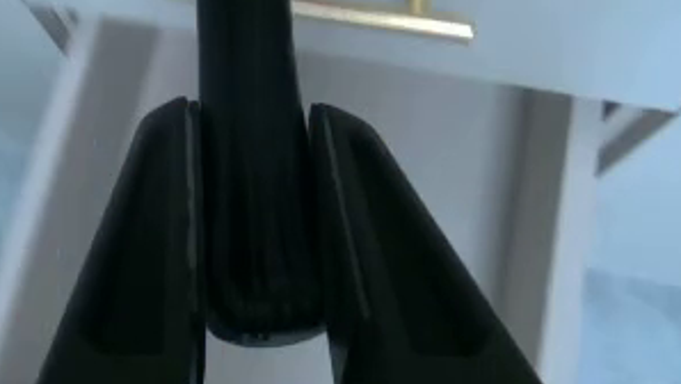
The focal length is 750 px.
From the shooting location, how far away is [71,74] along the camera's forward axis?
0.51m

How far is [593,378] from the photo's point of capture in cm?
100.1

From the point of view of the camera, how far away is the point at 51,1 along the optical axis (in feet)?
1.39

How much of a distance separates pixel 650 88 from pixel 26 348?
1.389ft

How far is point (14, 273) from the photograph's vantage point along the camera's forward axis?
479 mm

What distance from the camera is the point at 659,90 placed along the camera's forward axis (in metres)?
0.44

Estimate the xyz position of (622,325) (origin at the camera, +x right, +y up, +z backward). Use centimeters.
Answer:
(34.0, -16.3, -101.2)

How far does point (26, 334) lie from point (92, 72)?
19.4cm

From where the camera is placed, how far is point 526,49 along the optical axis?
409 mm

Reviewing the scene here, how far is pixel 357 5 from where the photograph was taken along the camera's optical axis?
15.19 inches

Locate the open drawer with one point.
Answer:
(501, 218)

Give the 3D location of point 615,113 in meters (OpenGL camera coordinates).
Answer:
(0.170, 0.051, -0.509)

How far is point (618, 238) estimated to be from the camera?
750mm
